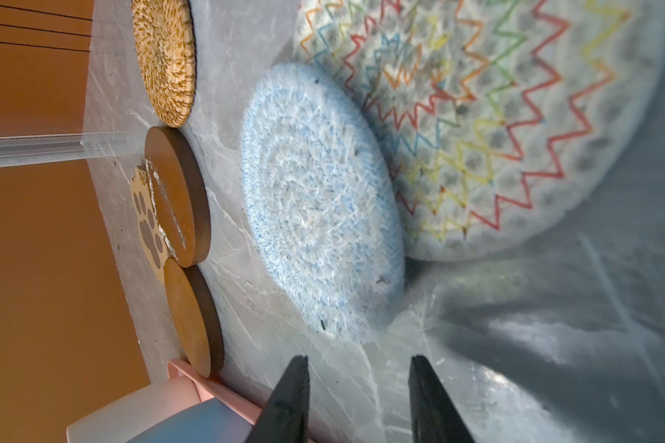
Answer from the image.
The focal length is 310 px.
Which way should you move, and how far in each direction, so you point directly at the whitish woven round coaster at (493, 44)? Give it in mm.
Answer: Right: 30 millimetres, up: 85 millimetres.
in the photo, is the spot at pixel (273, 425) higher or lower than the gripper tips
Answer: Lower.
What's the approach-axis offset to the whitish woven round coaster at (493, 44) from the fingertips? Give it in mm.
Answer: About 14 millimetres.
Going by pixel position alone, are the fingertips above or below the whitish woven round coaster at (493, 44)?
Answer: Below.
